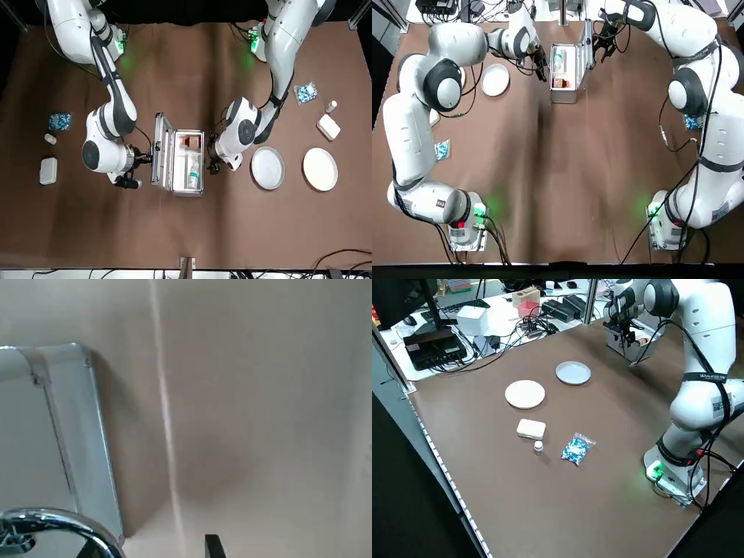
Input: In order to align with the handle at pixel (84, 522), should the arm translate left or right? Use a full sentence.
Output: From the hand's current position, the handle at pixel (84, 522) is to the left.
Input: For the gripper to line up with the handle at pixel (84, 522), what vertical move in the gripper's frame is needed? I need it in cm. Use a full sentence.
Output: The gripper's vertical error to the handle at pixel (84, 522), expressed in its own frame, is 1.9 centimeters up.
